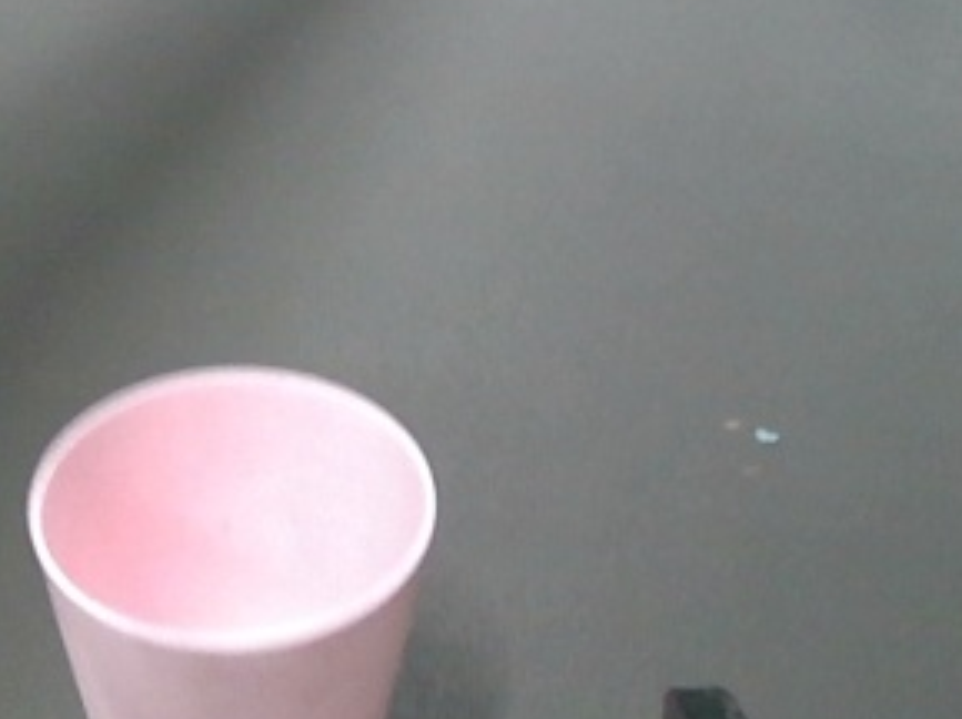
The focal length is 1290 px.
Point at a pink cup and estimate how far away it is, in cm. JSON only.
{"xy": [228, 520], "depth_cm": 28.3}
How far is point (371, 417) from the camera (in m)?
0.27
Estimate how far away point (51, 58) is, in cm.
61.5
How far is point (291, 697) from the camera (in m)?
0.22
